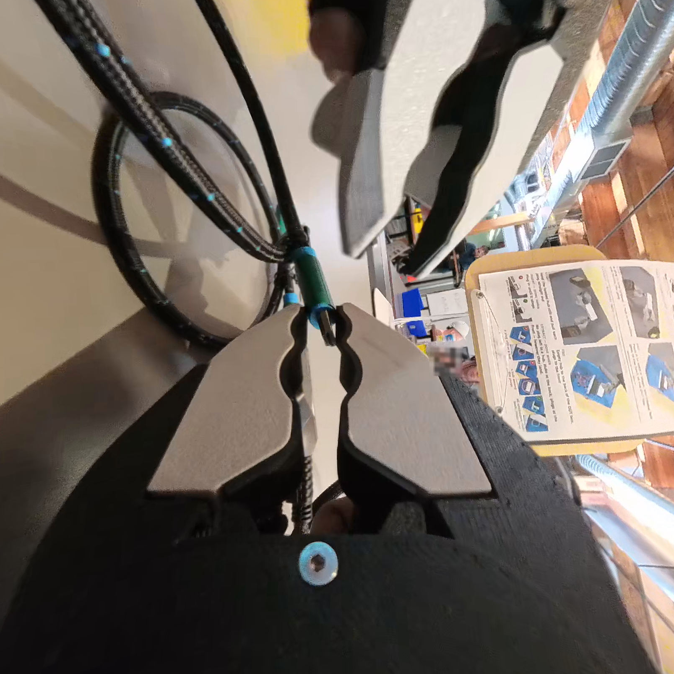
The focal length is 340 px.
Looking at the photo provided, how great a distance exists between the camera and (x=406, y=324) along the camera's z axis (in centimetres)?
217.1

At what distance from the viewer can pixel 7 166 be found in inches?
3.60

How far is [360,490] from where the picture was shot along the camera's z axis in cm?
7.4

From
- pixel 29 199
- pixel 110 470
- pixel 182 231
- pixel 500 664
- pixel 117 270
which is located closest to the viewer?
pixel 500 664

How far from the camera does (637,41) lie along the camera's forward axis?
2.641 m

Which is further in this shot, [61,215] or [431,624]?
[61,215]

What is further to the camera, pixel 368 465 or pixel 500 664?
pixel 368 465

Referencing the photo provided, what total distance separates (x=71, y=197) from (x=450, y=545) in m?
0.141

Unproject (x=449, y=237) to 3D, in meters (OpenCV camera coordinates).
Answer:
(0.045, -0.040, 0.135)

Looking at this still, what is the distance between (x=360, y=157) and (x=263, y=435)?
0.088m

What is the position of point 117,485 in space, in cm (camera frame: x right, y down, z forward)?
(-4.2, 2.8, 6.4)

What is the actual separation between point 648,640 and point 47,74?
292.88 inches

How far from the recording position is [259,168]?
23.3 cm

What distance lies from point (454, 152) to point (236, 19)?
0.209m

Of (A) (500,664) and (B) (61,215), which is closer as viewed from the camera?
(A) (500,664)

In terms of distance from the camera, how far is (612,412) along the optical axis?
0.542 metres

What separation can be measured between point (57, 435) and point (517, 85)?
0.188m

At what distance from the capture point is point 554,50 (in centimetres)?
12.2

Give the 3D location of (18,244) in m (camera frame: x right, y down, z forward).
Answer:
(-0.090, -0.026, 0.092)

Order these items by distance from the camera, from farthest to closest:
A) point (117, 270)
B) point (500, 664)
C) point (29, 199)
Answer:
point (117, 270) → point (29, 199) → point (500, 664)

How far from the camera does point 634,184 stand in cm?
401.4

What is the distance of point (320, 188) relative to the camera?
1.165 ft

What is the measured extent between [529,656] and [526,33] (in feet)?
0.566
